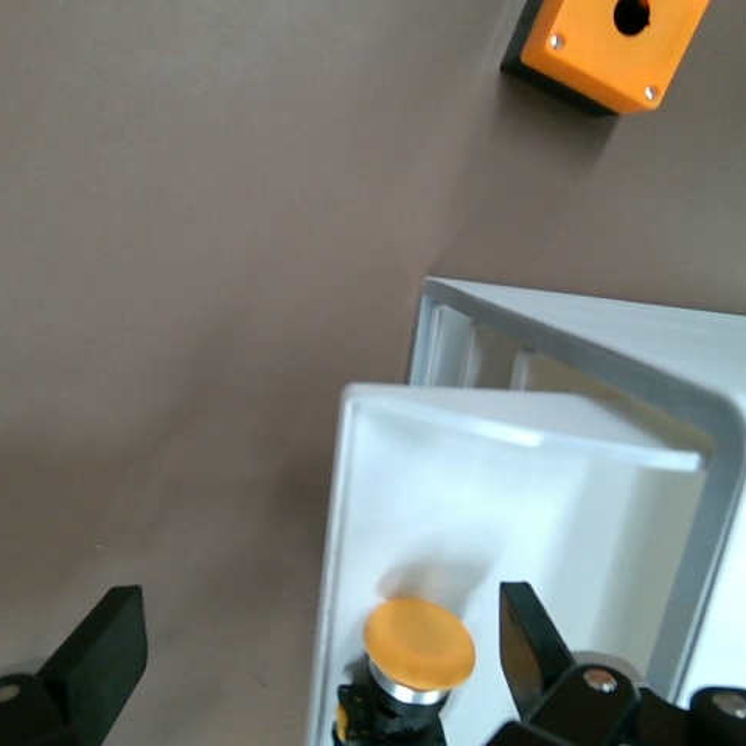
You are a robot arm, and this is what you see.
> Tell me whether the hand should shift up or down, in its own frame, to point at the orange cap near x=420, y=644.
down
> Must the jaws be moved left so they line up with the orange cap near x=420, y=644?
No
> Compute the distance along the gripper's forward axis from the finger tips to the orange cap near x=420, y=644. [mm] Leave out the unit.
28
